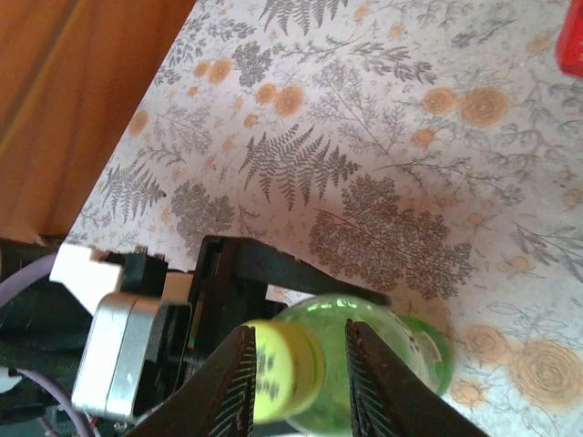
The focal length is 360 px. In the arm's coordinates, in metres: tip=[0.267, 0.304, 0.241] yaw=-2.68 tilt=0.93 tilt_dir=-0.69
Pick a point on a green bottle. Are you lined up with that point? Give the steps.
Green bottle: pixel (302, 391)
Spot straight below the gripper: (426, 344)
Error right in the image: about -0.008 m
Error up in the image: about -0.014 m
Image right, in the arm's axes = (cos(yaw), sin(yaw)) = (cos(-2.68), sin(-2.68)) = (-0.895, -0.445)
Image up, in the arm's axes = (-sin(yaw), cos(yaw)) = (0.445, -0.895)
Move = error right * image right + error up * image up = -0.008 * (-0.895, -0.445) + (-0.014) * (0.445, -0.895) = (0.001, 0.016) m
Goal = tip + move = (0.267, 0.304) + (0.001, 0.016) = (0.268, 0.320) m
Distance to move = sqrt(0.001^2 + 0.016^2) = 0.016 m
Lined up (within 0.02 m)? 0.016 < 0.02, so yes
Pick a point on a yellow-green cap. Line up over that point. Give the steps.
Yellow-green cap: pixel (290, 357)
Spot straight below the gripper: (426, 344)
Error right in the image: about -0.008 m
Error up in the image: about -0.004 m
Image right, in the arm's axes = (cos(yaw), sin(yaw)) = (cos(-2.68), sin(-2.68)) = (-0.895, -0.445)
Image up, in the arm's axes = (-sin(yaw), cos(yaw)) = (0.445, -0.895)
Move = error right * image right + error up * image up = -0.008 * (-0.895, -0.445) + (-0.004) * (0.445, -0.895) = (0.005, 0.007) m
Goal = tip + move = (0.267, 0.304) + (0.005, 0.007) = (0.272, 0.311) m
Distance to move = sqrt(0.005^2 + 0.007^2) = 0.009 m
Already lined up (within 0.02 m)? 0.009 < 0.02, so yes
